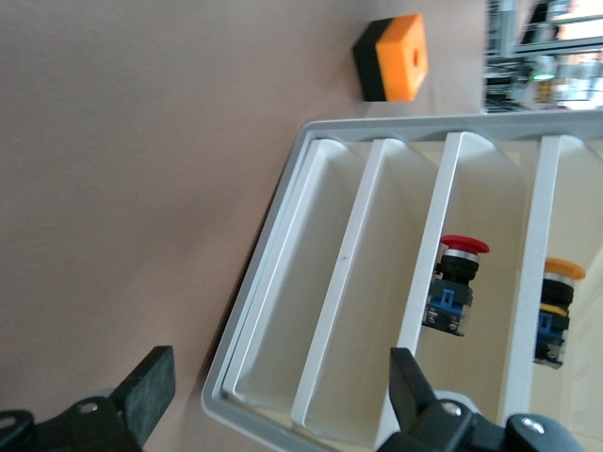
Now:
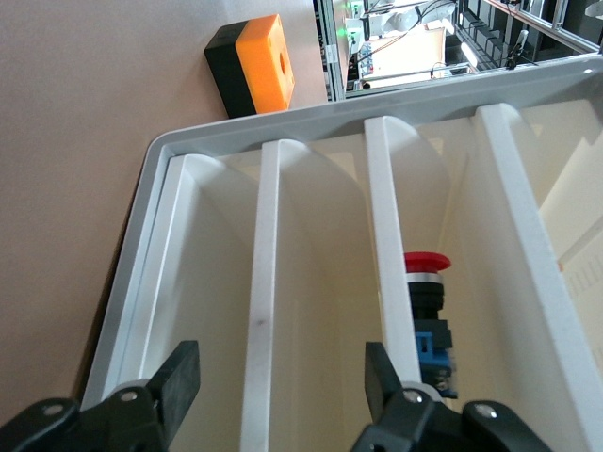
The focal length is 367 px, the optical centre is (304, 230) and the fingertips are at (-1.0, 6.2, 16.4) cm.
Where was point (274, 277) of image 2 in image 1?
[359, 232]
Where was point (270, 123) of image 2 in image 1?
[382, 125]
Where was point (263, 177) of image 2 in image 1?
[367, 165]
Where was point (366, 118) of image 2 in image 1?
[449, 131]
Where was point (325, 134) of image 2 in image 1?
[420, 138]
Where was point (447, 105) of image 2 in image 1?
[518, 130]
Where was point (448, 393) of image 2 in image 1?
[457, 332]
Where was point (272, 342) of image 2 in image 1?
[350, 271]
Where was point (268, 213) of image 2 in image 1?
[365, 191]
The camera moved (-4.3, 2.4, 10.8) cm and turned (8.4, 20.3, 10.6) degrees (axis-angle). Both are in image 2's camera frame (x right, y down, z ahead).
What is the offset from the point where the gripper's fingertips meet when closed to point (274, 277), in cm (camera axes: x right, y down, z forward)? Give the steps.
Match in image 1: (359, 232)
Lens distortion: small
Without the rotation = (359, 232) rotated by (-8.4, -20.3, -10.6) degrees = (232, 289)
Shift in x = 232 - 274 = -42 px
Pixels from centre = 232 - 304 = -72 px
Depth = (focal length * move right - pixels from centre * move ahead) / shift = (367 * (-4.3) - (-72) * 10.8) / (-42) = (-1578.1 - (-777.6)) / (-42) = -800.5 / (-42) = 19.1 cm
Right of the camera = (x - centre x) * depth / focal length = (274 - 304) * 19.1 / 367 = -1.6 cm
Down from the camera = (y - centre y) * depth / focal length = (277 - 230) * 19.1 / 367 = 2.4 cm
From the fingertips = (right, down, depth) - fingertips = (-1.6, 2.4, 19.1) - (-1.0, 6.2, 16.4) = (-0.6, -3.8, 2.7) cm
Between the fingers? no
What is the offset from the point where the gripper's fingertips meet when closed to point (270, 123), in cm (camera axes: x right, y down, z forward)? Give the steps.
Match in image 1: (382, 125)
Lens distortion: small
Without the rotation = (382, 125) rotated by (-8.4, -20.3, -10.6) degrees = (235, 182)
Shift in y = 182 - 123 = 59 px
Pixels from centre = 182 - 230 = -48 px
Depth = (focal length * move down - pixels from centre * move ahead) / shift = (367 * 2.4 - (-48) * 10.8) / 59 = (880.8 - (-518.4)) / 59 = 1399.2 / 59 = 23.7 cm
Right of the camera = (x - centre x) * depth / focal length = (270 - 304) * 23.7 / 367 = -2.2 cm
Down from the camera = (y - centre y) * depth / focal length = (123 - 230) * 23.7 / 367 = -6.9 cm
From the fingertips = (right, down, depth) - fingertips = (-2.2, -6.9, 23.7) - (-1.0, 6.2, 16.4) = (-1.2, -13.1, 7.3) cm
Between the fingers? no
